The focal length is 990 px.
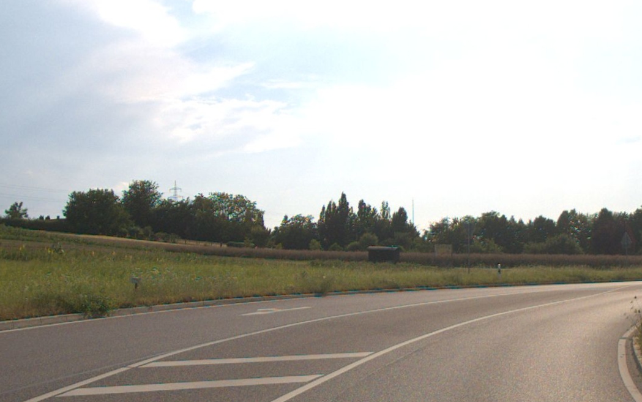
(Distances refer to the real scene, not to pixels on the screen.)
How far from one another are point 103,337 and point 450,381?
7027 mm

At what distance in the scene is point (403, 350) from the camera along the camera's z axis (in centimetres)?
1605

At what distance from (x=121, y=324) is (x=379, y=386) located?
962 cm

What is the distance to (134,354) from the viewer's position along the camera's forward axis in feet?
47.4

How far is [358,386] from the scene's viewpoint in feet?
38.1

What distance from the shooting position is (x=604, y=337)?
19329mm

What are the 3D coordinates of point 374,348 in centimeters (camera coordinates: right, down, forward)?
(88, 232, 1616)

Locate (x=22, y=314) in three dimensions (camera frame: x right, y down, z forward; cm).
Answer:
(-576, 208, 1905)

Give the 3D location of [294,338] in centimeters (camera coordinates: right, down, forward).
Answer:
(-47, 238, 1785)

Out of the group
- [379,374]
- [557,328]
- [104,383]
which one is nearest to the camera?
[104,383]

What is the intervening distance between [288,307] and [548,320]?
6863 mm

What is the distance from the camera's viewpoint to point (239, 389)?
36.1 feet

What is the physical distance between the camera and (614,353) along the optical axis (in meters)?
16.2

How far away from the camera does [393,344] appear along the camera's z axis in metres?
17.2

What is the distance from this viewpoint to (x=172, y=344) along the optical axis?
16020 millimetres

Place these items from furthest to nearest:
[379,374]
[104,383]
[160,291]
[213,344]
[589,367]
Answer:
[160,291], [213,344], [589,367], [379,374], [104,383]

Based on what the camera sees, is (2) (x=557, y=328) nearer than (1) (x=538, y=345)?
No

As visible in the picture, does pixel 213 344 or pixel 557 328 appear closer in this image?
pixel 213 344

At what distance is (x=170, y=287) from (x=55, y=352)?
481 inches

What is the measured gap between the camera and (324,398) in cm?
1075

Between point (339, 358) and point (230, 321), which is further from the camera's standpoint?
point (230, 321)

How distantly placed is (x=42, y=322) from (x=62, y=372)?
23.7 feet

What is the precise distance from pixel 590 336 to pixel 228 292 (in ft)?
41.3
